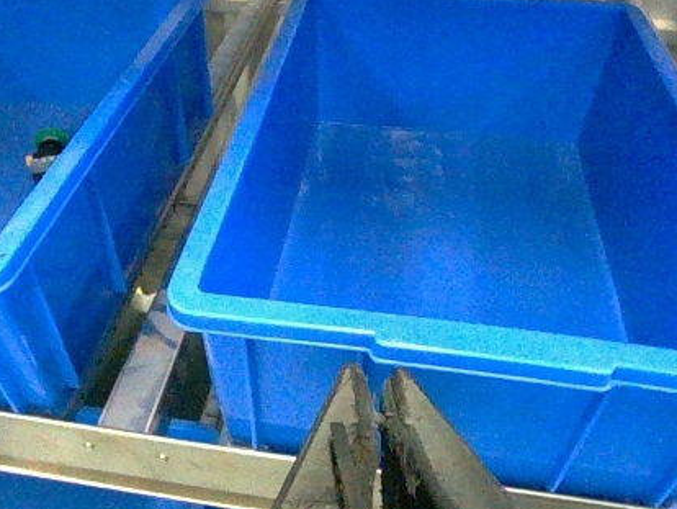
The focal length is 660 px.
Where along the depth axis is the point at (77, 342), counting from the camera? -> 48 cm
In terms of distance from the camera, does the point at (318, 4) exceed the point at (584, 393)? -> Yes
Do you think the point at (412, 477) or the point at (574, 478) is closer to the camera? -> The point at (412, 477)
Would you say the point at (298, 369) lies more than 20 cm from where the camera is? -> Yes
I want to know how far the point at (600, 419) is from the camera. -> 38 cm
